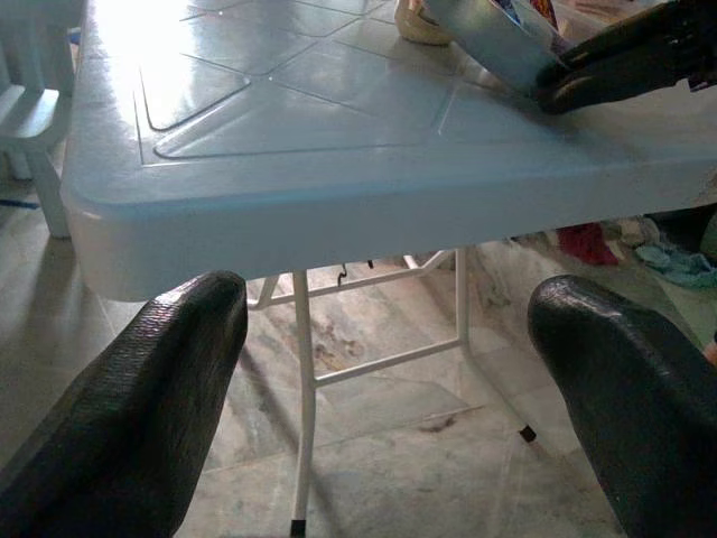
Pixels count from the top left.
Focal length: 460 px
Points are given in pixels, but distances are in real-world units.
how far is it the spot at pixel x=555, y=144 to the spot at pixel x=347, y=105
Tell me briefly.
Best guess: 114 mm.

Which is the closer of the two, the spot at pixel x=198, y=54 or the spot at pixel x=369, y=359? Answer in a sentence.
It looks like the spot at pixel x=198, y=54 is nearer.

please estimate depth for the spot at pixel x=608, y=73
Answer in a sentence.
It's about 242 mm away.

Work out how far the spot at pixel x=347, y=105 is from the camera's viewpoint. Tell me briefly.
Around 248 mm.

